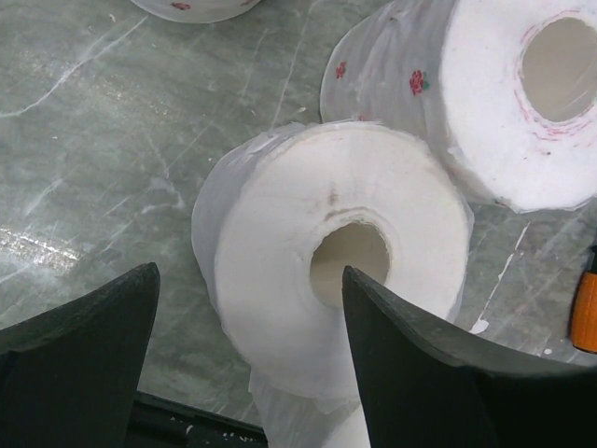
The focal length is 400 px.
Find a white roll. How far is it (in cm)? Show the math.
Pixel: (328, 196)
Endpoints: (222, 326), (439, 167)
Size in the image = sqrt((439 - 222)**2 + (326 - 167)**2) = 269 px
Physical size ~ 10.5 cm
Depth = focal length * physical size / size in the image = 400 * 10.5 / 269 = 15.6 cm
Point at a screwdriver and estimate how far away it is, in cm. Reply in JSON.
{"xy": [594, 316], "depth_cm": 31.6}
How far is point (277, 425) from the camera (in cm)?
21.4
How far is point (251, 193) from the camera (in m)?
0.143
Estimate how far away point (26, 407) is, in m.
0.067
